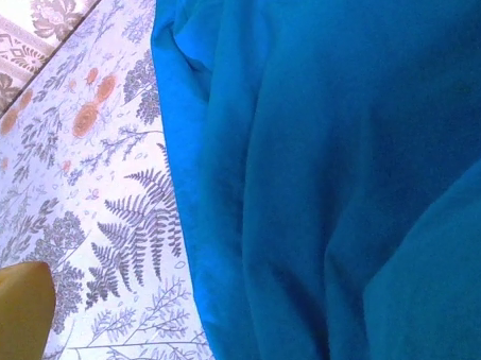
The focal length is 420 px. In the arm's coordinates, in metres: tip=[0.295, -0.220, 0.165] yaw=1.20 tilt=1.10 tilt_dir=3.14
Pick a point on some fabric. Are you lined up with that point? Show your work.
Fabric: pixel (351, 31)
Going straight down, the gripper lands at: (393, 323)
Offset right in the image: about 0.017 m, after correcting for the viewing angle (in raw pixels, the point is left of the landing spot)
Offset up in the image: about 0.153 m
Image right, in the arm's axes = (cos(yaw), sin(yaw)) = (cos(1.20), sin(1.20)) = (0.362, 0.932)
Image up, in the arm's axes = (-sin(yaw), cos(yaw)) = (-0.932, 0.362)
Move = offset right * image right + offset up * image up = 0.017 * (0.362, 0.932) + 0.153 * (-0.932, 0.362) = (-0.136, 0.071) m
Target = tip + move = (0.295, -0.220) + (-0.136, 0.071) = (0.159, -0.149) m
Distance to move = sqrt((-0.136)^2 + 0.071^2) = 0.153 m
Lined up (within 0.02 m)? 0.153 >= 0.02, so no
